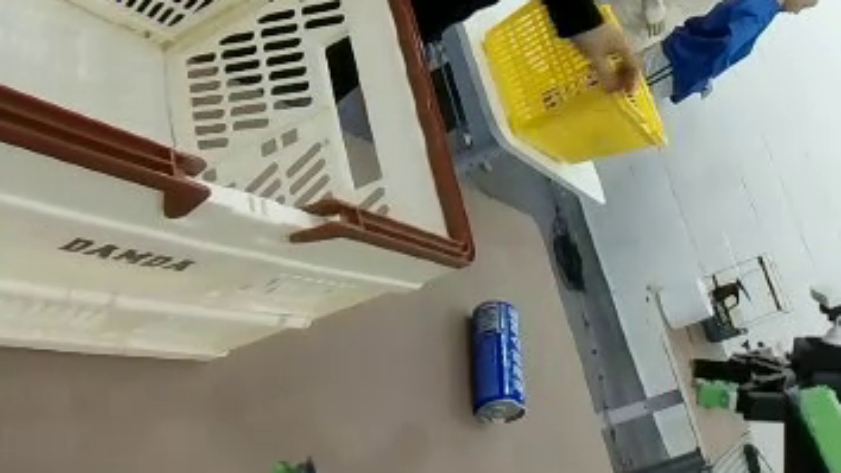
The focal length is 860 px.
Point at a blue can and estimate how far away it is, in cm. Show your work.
Position in the image: (497, 322)
Endpoints: (497, 303), (497, 421)
Size in pixels = 421 - 303 = 118 px
Physical size ≈ 13.2 cm
Distance = focal length × physical size / size in pixels = 860 × 13.2 / 118 = 96.2 cm
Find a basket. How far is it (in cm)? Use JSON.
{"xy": [561, 110], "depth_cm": 134.5}
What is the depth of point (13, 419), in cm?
38.2
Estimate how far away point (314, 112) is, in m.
0.56
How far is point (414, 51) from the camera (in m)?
0.54
